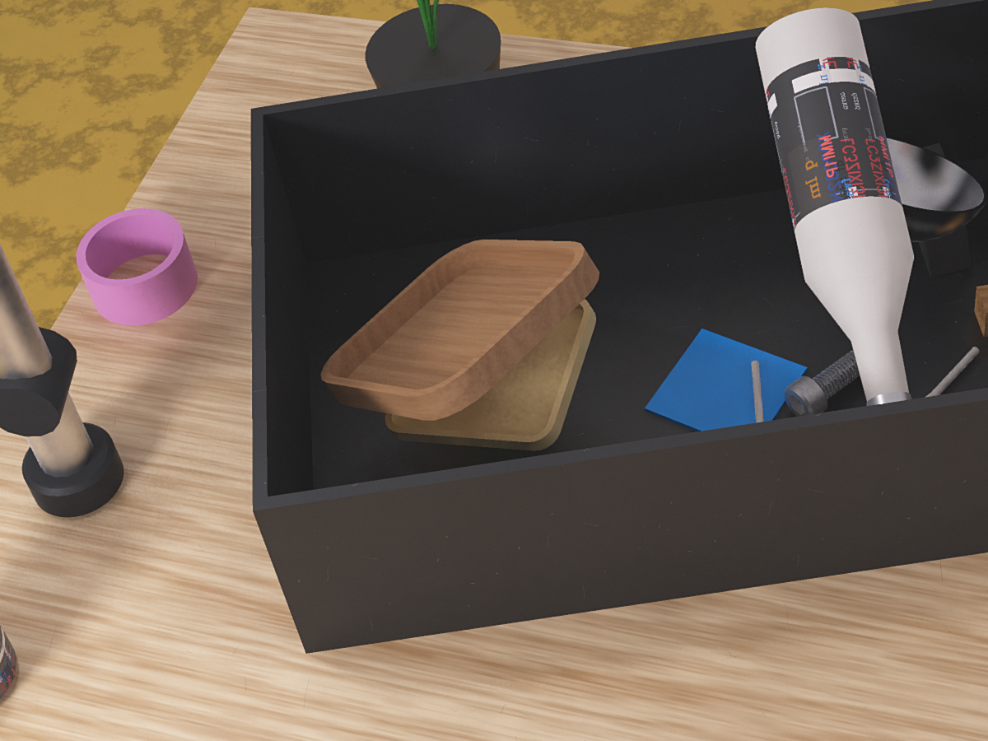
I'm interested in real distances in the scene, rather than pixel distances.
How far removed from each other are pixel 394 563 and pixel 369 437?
0.209m

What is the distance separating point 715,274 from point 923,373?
0.192 m

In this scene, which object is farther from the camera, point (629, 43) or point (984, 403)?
point (629, 43)

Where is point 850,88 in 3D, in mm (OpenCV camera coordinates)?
(249, -197, 1304)

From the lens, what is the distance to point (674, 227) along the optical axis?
1.558 meters

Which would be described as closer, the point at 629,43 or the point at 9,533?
the point at 9,533

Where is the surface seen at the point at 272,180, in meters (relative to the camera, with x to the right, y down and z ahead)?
(-0.173, -0.148, 1.461)

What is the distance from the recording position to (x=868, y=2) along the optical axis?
2.704 metres

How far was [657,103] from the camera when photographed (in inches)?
58.64

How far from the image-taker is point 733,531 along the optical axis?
49.86 inches

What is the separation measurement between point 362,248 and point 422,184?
86 millimetres

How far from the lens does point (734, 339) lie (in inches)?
57.82

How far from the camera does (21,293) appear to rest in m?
1.305

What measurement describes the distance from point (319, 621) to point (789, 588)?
331 mm

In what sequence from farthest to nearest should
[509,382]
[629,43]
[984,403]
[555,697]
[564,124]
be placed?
[629,43]
[564,124]
[509,382]
[555,697]
[984,403]

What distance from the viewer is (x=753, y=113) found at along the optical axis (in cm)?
150.6

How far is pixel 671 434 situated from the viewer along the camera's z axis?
141.4 centimetres
